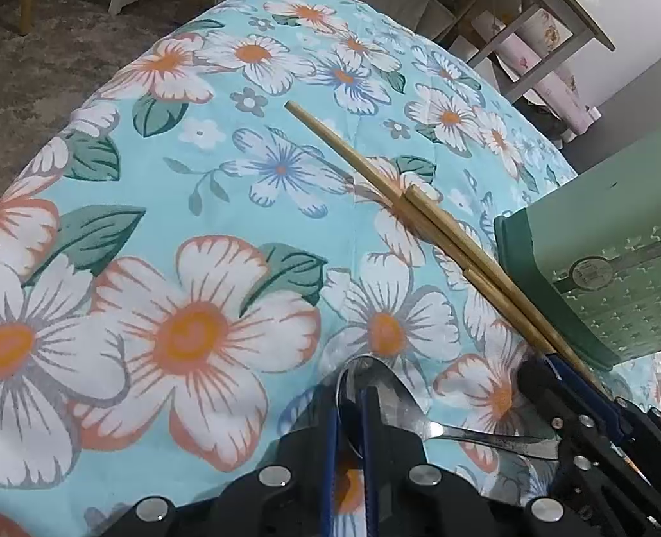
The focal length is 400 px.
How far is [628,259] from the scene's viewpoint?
0.17 m

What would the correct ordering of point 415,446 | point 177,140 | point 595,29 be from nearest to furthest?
point 415,446 → point 177,140 → point 595,29

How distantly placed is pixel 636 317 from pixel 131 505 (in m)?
0.28

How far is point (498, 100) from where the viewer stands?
33.9 cm

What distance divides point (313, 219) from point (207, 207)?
0.130 ft

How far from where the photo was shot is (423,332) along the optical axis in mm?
145

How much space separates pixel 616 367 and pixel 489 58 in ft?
5.46

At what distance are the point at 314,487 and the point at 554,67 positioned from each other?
1.04 m

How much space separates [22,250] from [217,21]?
18.3cm

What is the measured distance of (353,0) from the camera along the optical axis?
0.32 meters

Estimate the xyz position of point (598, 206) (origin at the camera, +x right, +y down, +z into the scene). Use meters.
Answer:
(0.143, -0.037, 0.175)

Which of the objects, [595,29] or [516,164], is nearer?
[516,164]

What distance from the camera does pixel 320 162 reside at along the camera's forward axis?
0.550 feet

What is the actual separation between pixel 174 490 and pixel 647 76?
101.89 inches

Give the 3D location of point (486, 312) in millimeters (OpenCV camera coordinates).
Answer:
(72, 20, 172)

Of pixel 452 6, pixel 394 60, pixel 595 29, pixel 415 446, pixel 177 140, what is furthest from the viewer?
pixel 452 6

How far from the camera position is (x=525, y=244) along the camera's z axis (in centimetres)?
21.3

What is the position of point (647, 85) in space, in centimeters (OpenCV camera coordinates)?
(172.2, -108.1, 148.4)

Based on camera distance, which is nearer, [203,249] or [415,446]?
[415,446]

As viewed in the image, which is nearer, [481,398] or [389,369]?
[389,369]

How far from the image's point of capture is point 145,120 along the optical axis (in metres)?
0.14

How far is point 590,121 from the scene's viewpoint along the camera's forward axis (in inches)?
66.73

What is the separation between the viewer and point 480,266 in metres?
0.18
